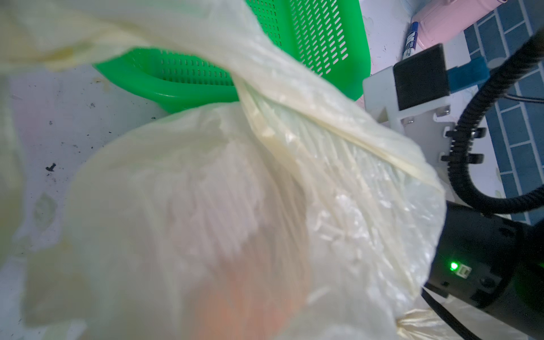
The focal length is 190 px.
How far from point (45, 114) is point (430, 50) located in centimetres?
31.4

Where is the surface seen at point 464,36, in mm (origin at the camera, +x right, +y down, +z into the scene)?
(547, -381, 525)

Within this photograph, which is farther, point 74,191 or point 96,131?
point 96,131

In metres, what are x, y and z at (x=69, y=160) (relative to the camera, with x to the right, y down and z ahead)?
(-0.189, -0.023, 0.184)

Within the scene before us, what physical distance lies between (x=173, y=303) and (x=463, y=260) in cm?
19.0

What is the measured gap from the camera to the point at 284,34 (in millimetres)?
294

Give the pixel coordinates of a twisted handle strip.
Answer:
[295, 92]

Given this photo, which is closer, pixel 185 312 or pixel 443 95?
pixel 185 312

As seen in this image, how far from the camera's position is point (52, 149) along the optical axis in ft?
0.593

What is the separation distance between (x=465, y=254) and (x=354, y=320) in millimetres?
72

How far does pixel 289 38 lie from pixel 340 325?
13.39 inches

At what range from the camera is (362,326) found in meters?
0.063

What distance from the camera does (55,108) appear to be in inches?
7.33

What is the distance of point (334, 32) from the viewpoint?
231 mm

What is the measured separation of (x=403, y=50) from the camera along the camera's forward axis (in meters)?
0.413

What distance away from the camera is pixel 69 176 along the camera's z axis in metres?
0.182

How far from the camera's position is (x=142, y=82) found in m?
0.120
